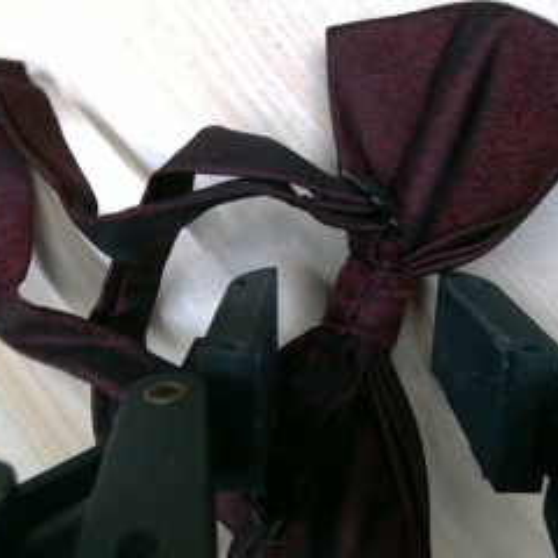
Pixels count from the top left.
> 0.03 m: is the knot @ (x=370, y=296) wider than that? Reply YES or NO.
NO
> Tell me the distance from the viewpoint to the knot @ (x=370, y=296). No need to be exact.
That's 9 cm.
